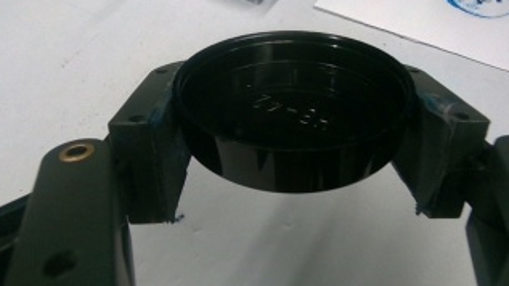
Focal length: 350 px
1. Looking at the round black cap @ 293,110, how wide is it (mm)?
~52 mm.
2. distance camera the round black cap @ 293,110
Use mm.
~90 mm.
